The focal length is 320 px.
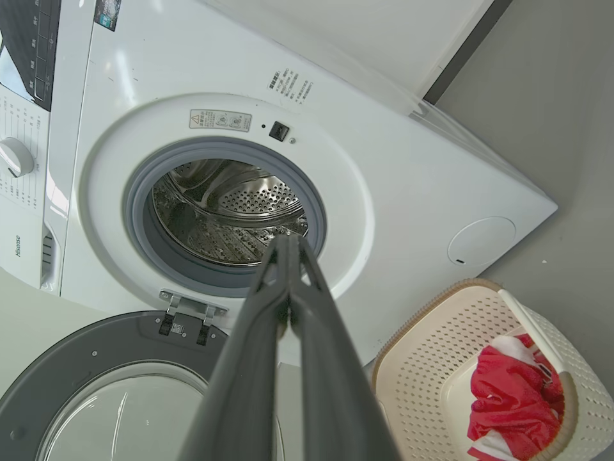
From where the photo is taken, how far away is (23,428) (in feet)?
1.42

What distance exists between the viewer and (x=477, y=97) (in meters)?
0.84

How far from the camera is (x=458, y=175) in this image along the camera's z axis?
18.67 inches

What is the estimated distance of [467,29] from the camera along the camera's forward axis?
866 millimetres

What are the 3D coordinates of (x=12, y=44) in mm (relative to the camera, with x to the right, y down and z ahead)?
(-356, -226, 341)

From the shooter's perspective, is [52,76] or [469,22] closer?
[52,76]

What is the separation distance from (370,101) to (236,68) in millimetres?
168

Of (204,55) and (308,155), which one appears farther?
(308,155)

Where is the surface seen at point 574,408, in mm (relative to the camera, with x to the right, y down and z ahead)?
(266, 178, 320)

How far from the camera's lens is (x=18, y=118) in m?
0.39

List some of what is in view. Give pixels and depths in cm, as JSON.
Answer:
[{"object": "door", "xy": [88, 359], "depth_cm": 50.5}]

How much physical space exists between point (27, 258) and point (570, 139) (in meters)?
1.01

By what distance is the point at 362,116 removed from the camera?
409 mm

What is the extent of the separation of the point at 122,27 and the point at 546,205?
64.4cm

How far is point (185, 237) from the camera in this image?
25.72 inches

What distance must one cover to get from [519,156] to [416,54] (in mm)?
436

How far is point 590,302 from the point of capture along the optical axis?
471 mm
